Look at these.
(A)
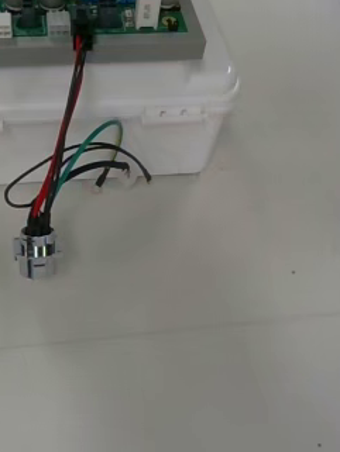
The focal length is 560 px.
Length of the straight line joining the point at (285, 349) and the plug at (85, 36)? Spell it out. twenty-six centimetres
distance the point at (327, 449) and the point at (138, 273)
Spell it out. seventeen centimetres
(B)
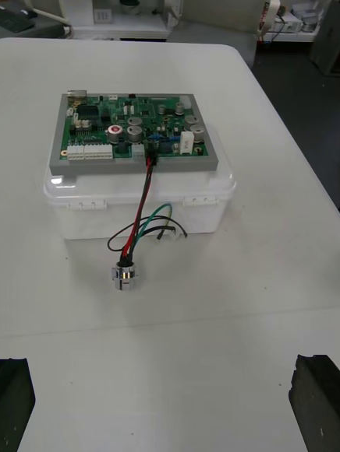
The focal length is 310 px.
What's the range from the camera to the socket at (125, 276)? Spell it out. thirty-seven centimetres
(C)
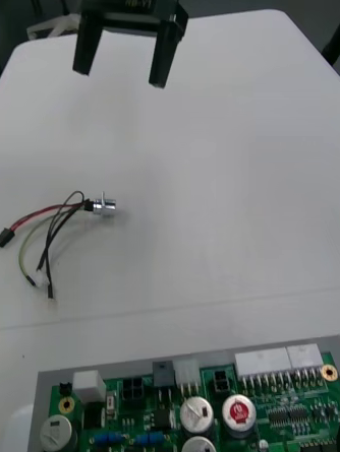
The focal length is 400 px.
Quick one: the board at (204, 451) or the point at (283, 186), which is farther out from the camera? the point at (283, 186)
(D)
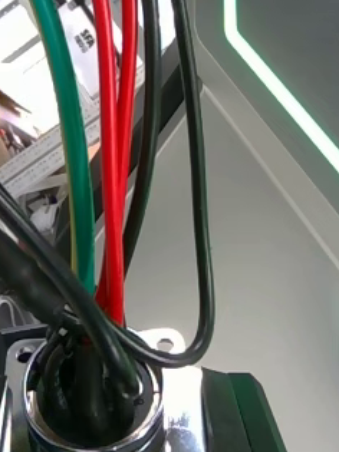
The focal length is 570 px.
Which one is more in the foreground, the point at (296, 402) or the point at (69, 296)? the point at (69, 296)
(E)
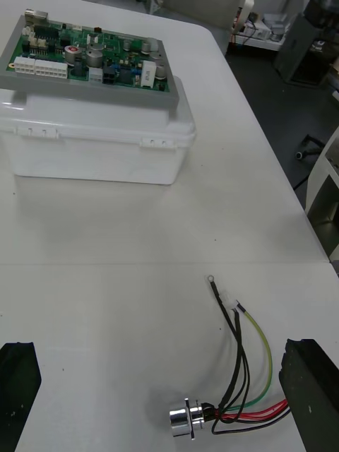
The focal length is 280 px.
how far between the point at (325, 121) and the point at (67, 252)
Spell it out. two hundred fifty-seven centimetres
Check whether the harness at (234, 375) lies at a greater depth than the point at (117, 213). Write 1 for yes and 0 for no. 0
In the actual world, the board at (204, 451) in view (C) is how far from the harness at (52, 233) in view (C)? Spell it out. thirty-nine centimetres
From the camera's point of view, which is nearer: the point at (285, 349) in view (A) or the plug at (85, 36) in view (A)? the plug at (85, 36) in view (A)
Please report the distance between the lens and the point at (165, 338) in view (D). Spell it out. twelve centimetres
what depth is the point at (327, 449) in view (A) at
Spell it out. thirty-eight centimetres
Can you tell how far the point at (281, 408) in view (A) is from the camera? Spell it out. thirty-nine centimetres
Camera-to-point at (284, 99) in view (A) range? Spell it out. fifty-six centimetres
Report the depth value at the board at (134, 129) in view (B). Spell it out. thirty-six centimetres
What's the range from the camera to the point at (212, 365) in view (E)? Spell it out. thirty centimetres
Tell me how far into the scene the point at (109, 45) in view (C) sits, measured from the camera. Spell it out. one hundred centimetres
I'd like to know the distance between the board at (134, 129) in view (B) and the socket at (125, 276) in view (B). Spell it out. seventeen centimetres
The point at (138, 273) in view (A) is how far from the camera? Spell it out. forty-three centimetres
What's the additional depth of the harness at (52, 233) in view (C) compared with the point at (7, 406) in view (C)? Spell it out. sixteen centimetres
